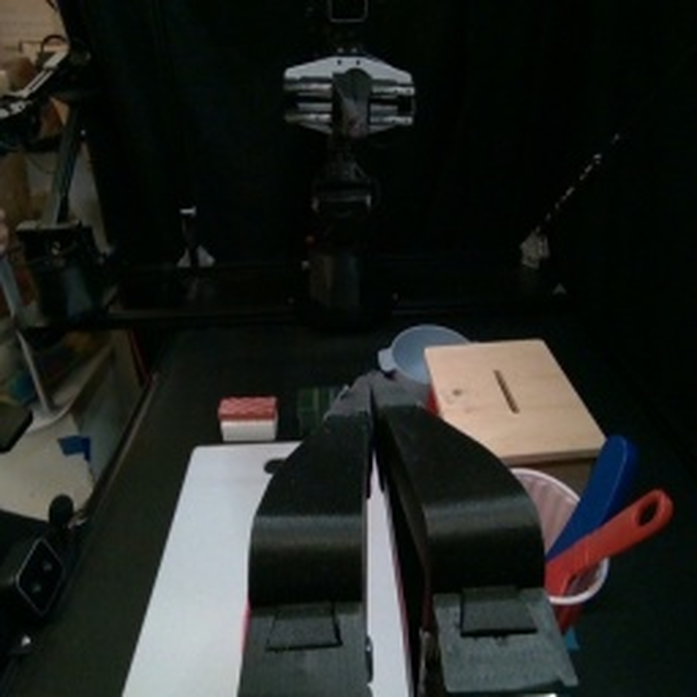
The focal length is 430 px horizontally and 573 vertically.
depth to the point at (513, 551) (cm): 7.1
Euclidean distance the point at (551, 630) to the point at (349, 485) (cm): 3.8
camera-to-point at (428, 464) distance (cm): 8.8
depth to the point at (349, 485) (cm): 8.2
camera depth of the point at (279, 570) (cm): 7.1
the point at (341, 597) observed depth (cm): 7.2
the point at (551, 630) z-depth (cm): 6.9
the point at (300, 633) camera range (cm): 6.9
